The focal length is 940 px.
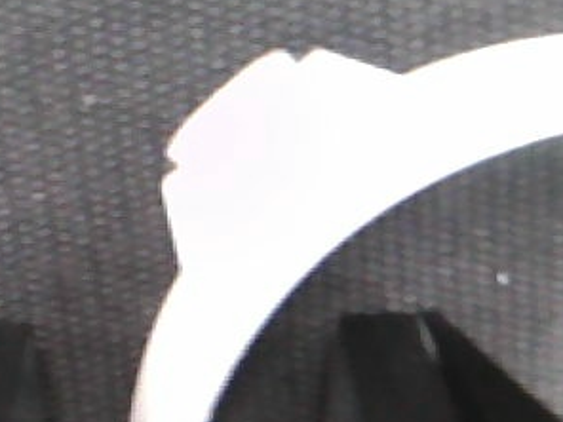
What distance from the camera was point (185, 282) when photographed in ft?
0.339

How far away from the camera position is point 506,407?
0.091m

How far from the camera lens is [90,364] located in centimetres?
11.8

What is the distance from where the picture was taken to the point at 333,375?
104mm

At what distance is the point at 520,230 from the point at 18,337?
60mm

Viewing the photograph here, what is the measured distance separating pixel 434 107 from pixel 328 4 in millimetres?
18

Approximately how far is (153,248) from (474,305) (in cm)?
4.0

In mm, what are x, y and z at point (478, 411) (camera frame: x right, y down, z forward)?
(18, 18, 91)

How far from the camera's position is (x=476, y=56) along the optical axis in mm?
109

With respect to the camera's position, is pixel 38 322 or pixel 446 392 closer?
pixel 446 392

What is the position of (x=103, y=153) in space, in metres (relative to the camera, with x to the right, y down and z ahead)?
(-0.021, -0.007, 0.110)

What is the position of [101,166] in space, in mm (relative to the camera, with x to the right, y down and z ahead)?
(-21, -5, 111)

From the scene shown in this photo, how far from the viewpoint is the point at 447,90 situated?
0.333 feet

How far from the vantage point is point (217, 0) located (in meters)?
0.106

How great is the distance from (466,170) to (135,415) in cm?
4.8

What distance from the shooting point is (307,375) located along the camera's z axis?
12.2cm

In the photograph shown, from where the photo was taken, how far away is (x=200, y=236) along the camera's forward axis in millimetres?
102

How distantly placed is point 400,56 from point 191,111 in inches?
0.99
